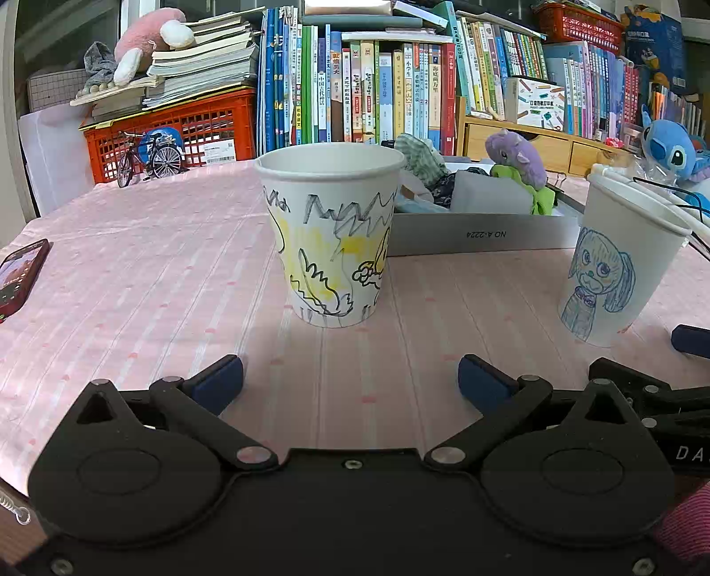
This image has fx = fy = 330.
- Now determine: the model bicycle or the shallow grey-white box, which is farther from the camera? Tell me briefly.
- Looks like the model bicycle.
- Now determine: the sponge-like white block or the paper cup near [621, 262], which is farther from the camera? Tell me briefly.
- Looks like the sponge-like white block.
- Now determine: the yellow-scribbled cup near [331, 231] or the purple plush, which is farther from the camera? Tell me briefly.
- Looks like the purple plush.
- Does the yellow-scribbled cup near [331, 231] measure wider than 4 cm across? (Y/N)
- Y
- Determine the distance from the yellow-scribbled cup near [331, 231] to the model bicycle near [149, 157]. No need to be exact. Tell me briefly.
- Approximately 55 cm.
